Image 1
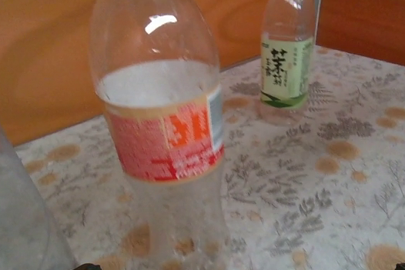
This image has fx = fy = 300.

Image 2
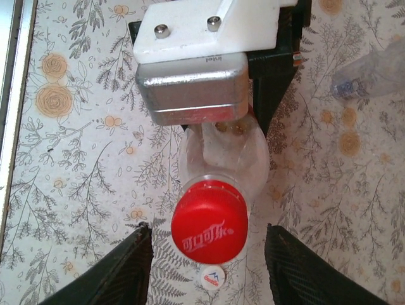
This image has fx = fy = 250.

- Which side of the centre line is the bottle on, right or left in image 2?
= right
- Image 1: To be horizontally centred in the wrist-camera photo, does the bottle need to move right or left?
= left
